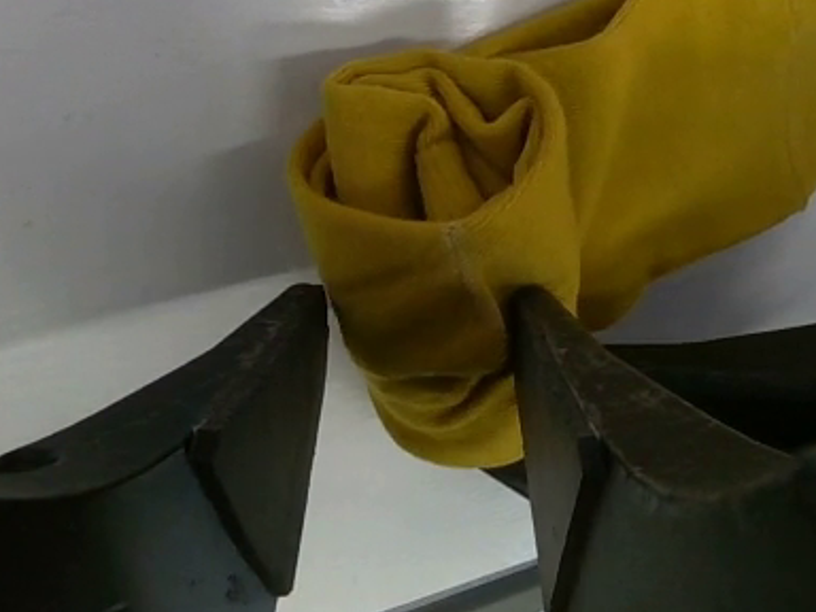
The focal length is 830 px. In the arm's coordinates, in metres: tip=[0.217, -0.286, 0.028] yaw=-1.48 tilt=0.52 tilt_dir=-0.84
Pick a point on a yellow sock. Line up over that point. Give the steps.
Yellow sock: at (470, 209)
Spot straight below the gripper: (417, 300)
Gap right in the picture ≈ 0.008 m
Gap up in the picture ≈ 0.020 m
Picture right, in the arm's axes = (cos(yaw), sin(yaw)) = (cos(-1.48), sin(-1.48)) = (0.091, -0.996)
Picture up, in the arm's axes = (-sin(yaw), cos(yaw)) = (0.996, 0.091)
Move = gap right · picture right + gap up · picture up = 0.008 · (0.091, -0.996) + 0.020 · (0.996, 0.091) = (0.021, -0.006) m
New position = tip + move = (0.217, -0.286) + (0.021, -0.006) = (0.238, -0.292) m
Length of the move = √(0.021² + (-0.006)²) = 0.022 m
Already lined up (within 0.02 m)? 0.022 ≥ 0.02, so no
